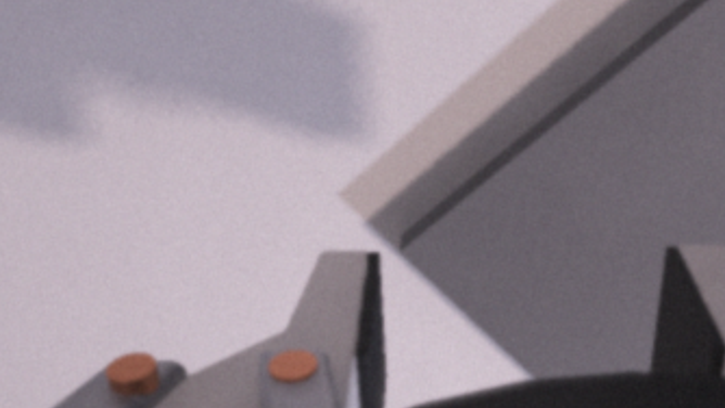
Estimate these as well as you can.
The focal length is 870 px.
What's the depth of the spot at (x=233, y=42) in this frame? No need to be exact. Answer: 143 millimetres.
Is the spot at (x=22, y=341) nearer than 400 millimetres to the camera or not? (Y/N) Answer: Y.
The spot at (x=461, y=66) is how far from the camera? No need to be exact. Answer: 141 millimetres.
How far away from the viewer does the spot at (x=476, y=74) sit? No need to be exact. Answer: 141 millimetres.
camera to the spot at (x=304, y=85) distance pls
No need to be exact. Answer: 145 millimetres.
What distance separates the spot at (x=393, y=29) from the camera? No need to be exact. Answer: 139 millimetres.
does the spot at (x=339, y=244) exceed 100 millimetres in distance from the camera
(Y/N) Answer: Y.
